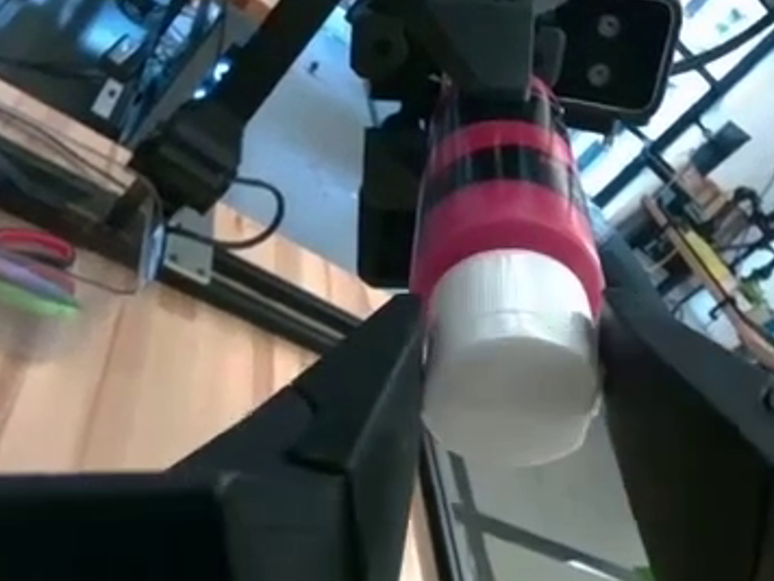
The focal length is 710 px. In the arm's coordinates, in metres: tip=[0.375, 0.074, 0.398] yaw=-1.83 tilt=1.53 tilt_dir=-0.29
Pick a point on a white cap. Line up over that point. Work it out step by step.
White cap: at (505, 397)
Where the gripper would land: (526, 331)
Offset right in the picture ≈ -0.001 m
Offset up in the picture ≈ -0.013 m
Picture right, in the arm's axes = (cos(yaw), sin(yaw)) = (cos(-1.83), sin(-1.83)) = (-0.256, -0.967)
Picture up, in the arm's axes = (-sin(yaw), cos(yaw)) = (0.967, -0.256)
Move = offset right * picture right + offset up * picture up = -0.001 * (-0.256, -0.967) + (-0.013) * (0.967, -0.256) = (-0.012, 0.004) m
New position = tip + move = (0.375, 0.074) + (-0.012, 0.004) = (0.363, 0.078) m
Length of the move = sqrt((-0.012)^2 + 0.004^2) = 0.013 m
Lined up before the move (within 0.02 m)? 0.013 < 0.02, so yes
